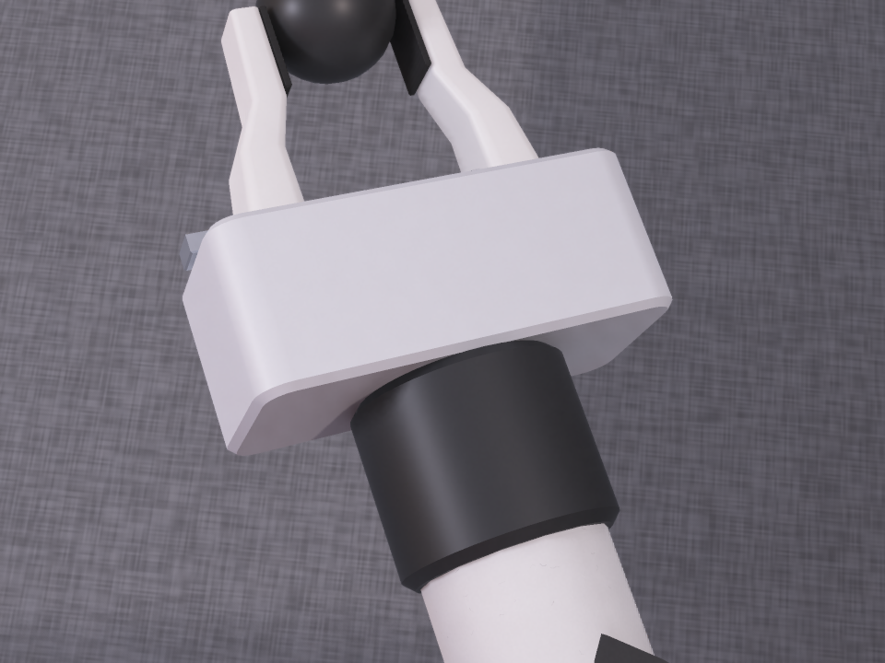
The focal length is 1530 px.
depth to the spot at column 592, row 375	1.36 meters
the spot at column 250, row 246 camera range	0.38 meters
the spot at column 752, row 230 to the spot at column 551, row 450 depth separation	1.03 meters
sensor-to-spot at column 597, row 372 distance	1.37 meters
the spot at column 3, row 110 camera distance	1.45 meters
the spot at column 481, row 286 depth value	0.40 meters
